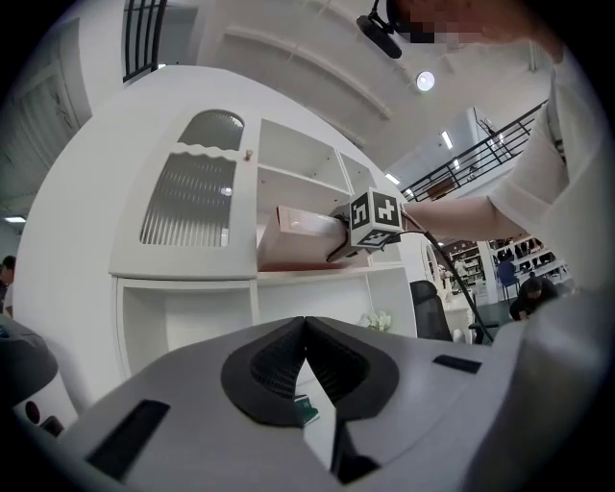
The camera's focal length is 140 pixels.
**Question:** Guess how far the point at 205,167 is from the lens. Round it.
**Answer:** 28 centimeters

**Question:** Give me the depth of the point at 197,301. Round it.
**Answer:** 37 centimeters

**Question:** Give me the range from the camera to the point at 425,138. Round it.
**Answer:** 307 centimeters

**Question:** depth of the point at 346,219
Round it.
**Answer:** 31 centimeters

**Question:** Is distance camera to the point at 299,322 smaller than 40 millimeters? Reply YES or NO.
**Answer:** NO

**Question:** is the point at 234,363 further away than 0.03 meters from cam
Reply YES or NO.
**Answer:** YES

